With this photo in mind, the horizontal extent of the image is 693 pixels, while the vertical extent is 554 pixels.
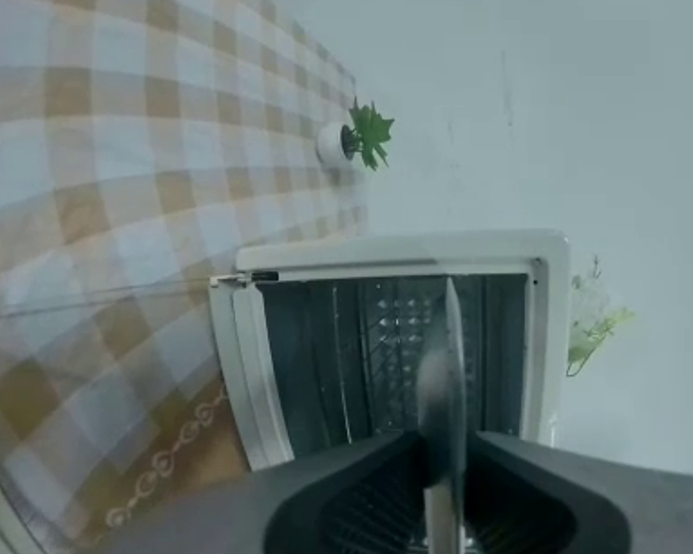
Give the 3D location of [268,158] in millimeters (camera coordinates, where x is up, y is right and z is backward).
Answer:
(128, -89, -301)

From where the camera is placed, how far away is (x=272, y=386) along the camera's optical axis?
240 millimetres

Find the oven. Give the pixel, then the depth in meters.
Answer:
[397, 252], 0.177 meters

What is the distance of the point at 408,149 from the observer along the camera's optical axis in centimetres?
51.3

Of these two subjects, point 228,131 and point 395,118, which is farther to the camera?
point 395,118

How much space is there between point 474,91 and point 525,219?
27.5cm

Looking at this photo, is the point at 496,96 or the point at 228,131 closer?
the point at 228,131

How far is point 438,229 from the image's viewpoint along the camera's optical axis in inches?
20.74

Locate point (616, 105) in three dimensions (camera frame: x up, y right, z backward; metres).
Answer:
(0.363, 0.489, -0.319)

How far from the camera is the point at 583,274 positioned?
0.204 m

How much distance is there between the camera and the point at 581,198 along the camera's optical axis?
0.398 m

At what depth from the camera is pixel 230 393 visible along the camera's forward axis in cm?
20.9

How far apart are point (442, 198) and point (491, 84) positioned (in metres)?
0.249

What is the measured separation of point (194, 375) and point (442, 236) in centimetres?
20.9

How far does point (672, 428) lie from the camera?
382 mm

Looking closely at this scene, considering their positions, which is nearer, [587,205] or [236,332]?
[236,332]

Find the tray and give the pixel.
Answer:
(444, 357)

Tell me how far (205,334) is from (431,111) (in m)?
0.523

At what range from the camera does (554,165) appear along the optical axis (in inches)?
16.01
